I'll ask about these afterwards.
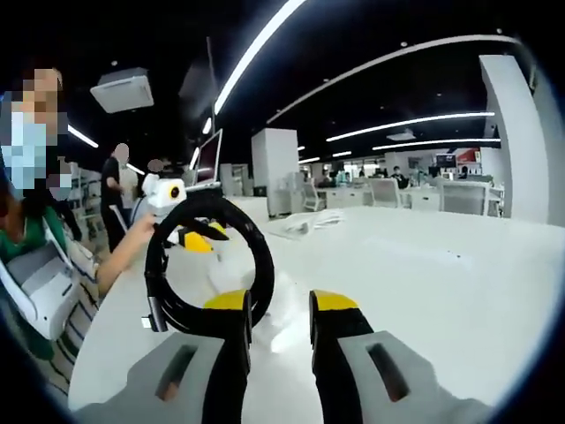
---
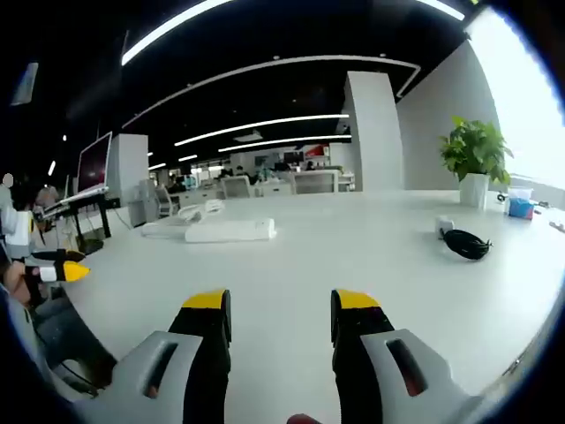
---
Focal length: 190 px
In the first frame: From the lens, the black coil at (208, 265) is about 0.4 metres away.
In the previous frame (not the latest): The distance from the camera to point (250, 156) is 5.5 metres.
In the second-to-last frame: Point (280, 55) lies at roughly 2.0 metres from the camera.
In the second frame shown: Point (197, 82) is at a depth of 2.5 metres.
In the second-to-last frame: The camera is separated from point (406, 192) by 2.1 metres.
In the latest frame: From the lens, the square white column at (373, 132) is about 2.7 metres away.
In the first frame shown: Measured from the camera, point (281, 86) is 2.9 metres away.
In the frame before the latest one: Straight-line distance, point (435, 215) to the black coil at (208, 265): 0.8 metres.
